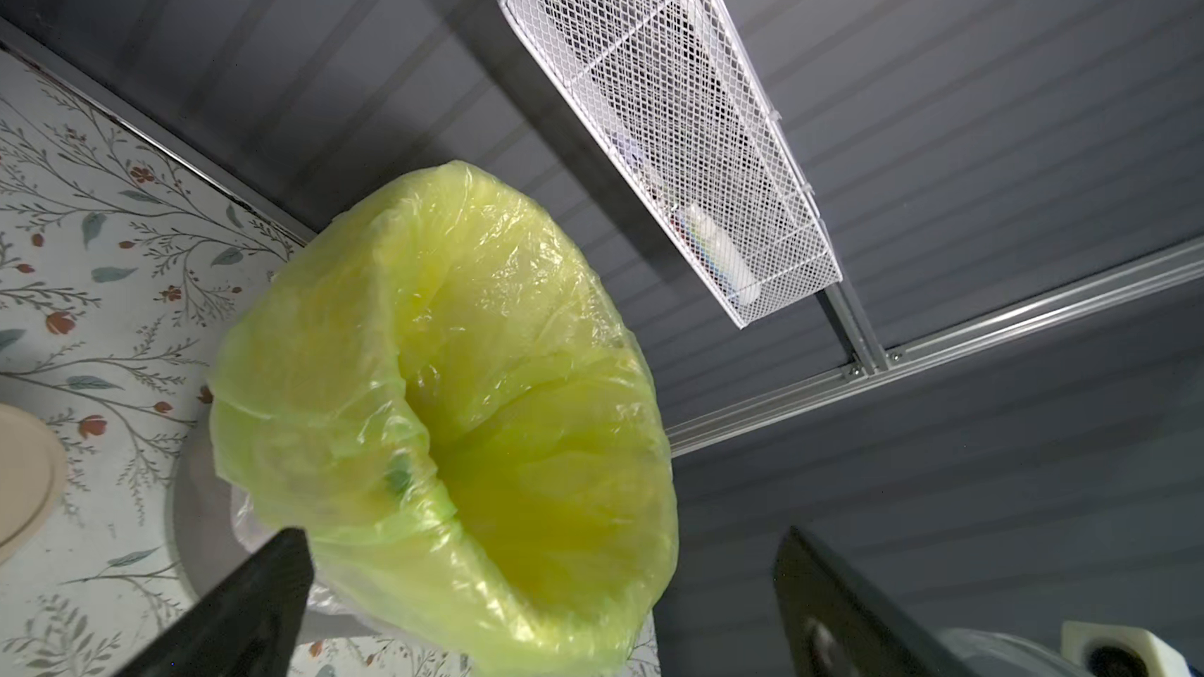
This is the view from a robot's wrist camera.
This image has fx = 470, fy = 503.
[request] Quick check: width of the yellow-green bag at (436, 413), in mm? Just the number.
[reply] 259
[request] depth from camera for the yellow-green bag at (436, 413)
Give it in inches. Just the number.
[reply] 16.3
